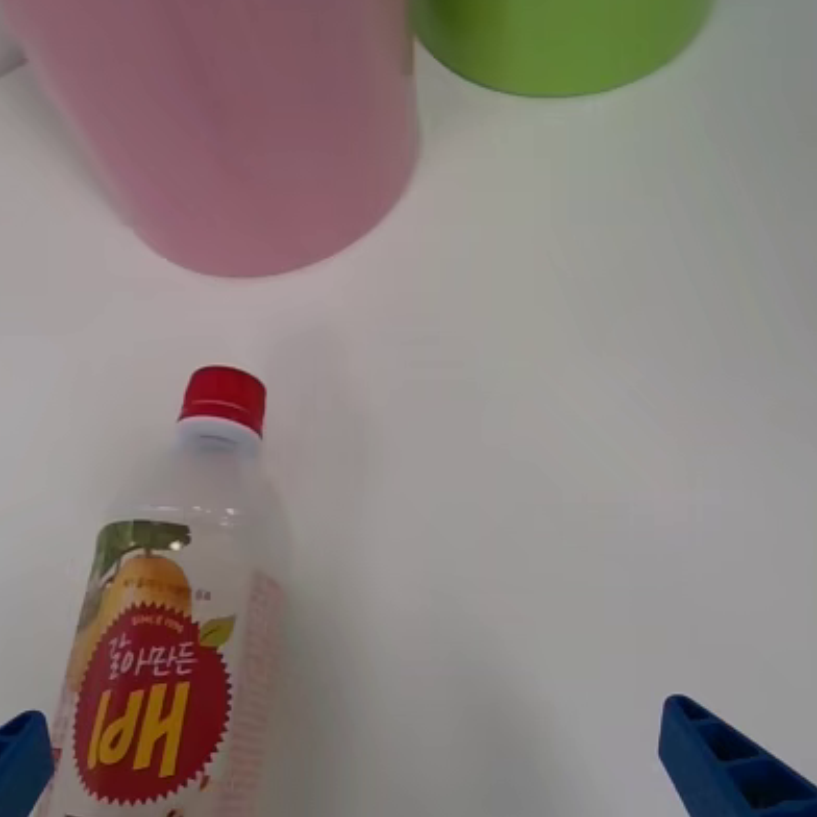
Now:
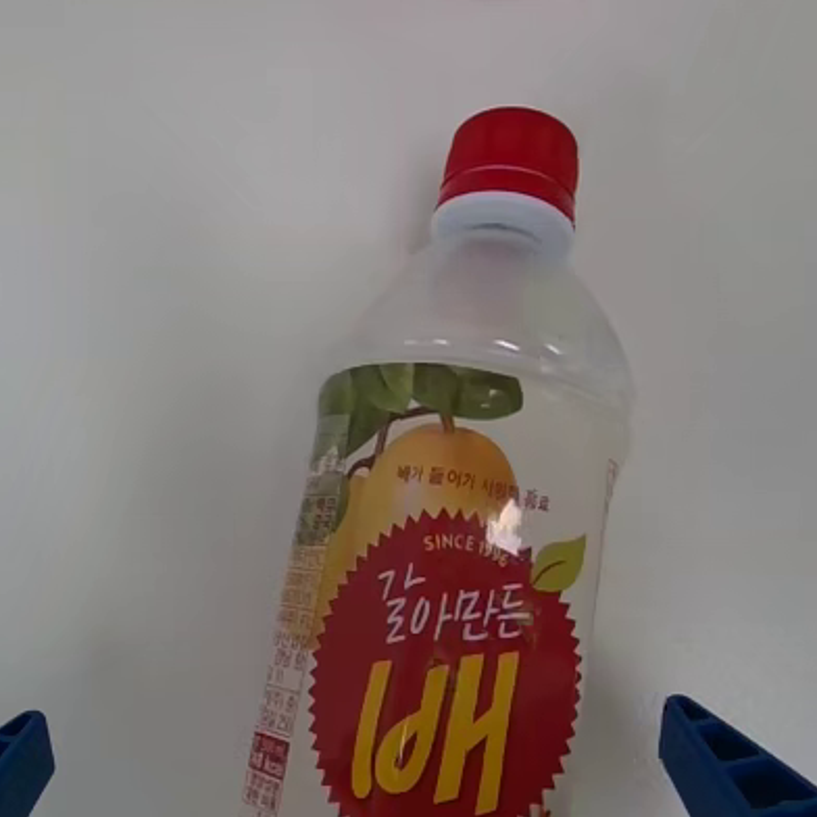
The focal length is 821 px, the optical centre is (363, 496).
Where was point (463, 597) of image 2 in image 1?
[154, 650]
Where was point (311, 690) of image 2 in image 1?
[75, 715]
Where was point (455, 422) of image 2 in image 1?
[152, 552]
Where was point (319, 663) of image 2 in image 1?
[80, 699]
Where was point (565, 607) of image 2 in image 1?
[220, 656]
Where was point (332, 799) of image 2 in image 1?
[78, 774]
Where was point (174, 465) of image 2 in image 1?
[32, 597]
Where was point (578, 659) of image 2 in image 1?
[229, 686]
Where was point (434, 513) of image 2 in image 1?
[138, 604]
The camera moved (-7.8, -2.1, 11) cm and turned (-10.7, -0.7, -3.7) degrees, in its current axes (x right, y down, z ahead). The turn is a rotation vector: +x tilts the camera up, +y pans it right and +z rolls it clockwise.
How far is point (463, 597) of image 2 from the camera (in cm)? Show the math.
Match in image 1: (154, 650)
Lens distortion: small
With the camera's turn undone = (154, 650) rotated by (10.7, 0.7, 3.7) degrees = (163, 482)
Parallax in x = 163 - 463 = -300 px
Pixels from centre = 163 - 363 = -200 px
Depth = (focal length * move right - pixels from centre * move ahead) / parallax = (821 * (-7.8) - (-200) * 11) / (-300) = (-6403.8 - (-2200)) / (-300) = -4203.8 / (-300) = 14.0 cm
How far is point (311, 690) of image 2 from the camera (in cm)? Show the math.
Match in image 1: (75, 715)
Lens distortion: small
With the camera's turn undone = (75, 715) rotated by (10.7, 0.7, 3.7) degrees = (86, 538)
Parallax in x = 86 - 311 = -225 px
Pixels from centre = 86 - 363 = -277 px
Depth = (focal length * move right - pixels from centre * move ahead) / parallax = (821 * (-7.8) - (-277) * 11) / (-225) = (-6403.8 - (-3047)) / (-225) = -3356.8 / (-225) = 14.9 cm
